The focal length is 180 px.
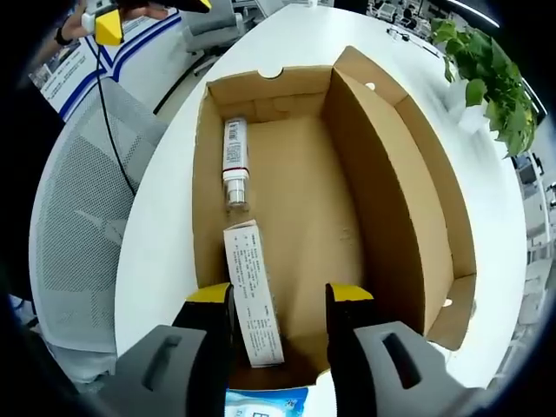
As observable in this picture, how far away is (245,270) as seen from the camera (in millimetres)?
124

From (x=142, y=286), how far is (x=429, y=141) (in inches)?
17.83

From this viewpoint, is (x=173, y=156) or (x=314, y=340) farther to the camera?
(x=173, y=156)

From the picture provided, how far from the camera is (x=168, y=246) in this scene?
19.6 cm

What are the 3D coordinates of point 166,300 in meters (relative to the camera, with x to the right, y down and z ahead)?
(-0.140, 0.118, 0.174)

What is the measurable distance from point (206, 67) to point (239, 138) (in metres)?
2.140

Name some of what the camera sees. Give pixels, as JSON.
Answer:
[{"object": "grey mesh office chair", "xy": [74, 261]}]

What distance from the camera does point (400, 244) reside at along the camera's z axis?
124 millimetres

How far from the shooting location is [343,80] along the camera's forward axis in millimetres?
158

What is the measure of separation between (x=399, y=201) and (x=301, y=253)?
0.110 meters

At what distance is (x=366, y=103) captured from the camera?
0.154 meters

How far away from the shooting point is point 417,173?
0.156 m

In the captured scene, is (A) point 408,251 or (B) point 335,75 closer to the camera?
(A) point 408,251

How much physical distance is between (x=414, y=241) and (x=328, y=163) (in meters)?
0.142

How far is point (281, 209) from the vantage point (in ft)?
0.663

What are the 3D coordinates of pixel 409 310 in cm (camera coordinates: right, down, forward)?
(10.7, 8.7, 10.3)

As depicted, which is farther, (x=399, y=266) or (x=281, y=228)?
(x=281, y=228)

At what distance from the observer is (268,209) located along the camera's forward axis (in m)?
0.202
